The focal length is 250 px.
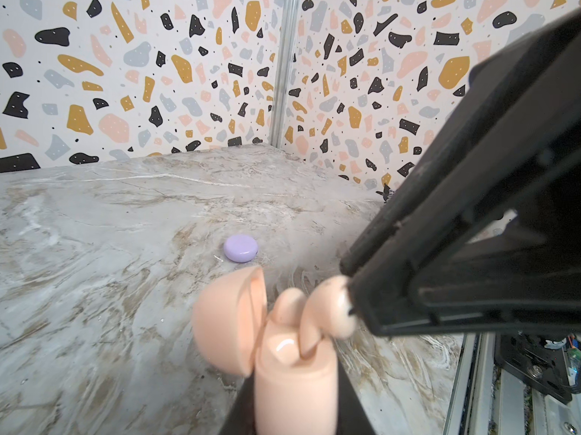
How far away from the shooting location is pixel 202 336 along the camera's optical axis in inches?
3.14

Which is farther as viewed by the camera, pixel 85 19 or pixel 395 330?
pixel 85 19

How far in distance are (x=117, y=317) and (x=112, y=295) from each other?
0.033 meters

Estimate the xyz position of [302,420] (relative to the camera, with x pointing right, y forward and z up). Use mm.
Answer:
(3, 57, -44)

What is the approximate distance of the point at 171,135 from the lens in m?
0.673

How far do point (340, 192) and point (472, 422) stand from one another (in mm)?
487

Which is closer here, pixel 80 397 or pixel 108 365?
pixel 80 397

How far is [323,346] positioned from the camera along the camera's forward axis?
0.224ft

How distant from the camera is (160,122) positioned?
63.9 centimetres

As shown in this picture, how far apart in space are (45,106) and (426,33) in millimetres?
814

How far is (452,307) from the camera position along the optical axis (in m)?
0.060

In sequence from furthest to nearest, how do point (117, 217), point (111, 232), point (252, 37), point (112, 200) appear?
1. point (252, 37)
2. point (112, 200)
3. point (117, 217)
4. point (111, 232)

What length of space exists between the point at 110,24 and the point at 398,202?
2.190ft

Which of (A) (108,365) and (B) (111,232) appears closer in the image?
(A) (108,365)

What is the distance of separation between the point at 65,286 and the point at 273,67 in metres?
0.787

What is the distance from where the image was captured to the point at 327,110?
31.90 inches

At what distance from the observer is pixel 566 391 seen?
26.5cm

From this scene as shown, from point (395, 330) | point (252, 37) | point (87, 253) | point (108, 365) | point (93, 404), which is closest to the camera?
point (395, 330)

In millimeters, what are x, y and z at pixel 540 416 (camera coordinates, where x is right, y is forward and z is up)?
(260, 246, -193)

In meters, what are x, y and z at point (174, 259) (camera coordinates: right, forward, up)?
(-0.158, 0.344, -0.055)

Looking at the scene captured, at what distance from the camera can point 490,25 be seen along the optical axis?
540 millimetres

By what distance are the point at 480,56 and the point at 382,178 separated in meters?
0.330

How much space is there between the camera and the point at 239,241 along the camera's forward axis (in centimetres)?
37.1
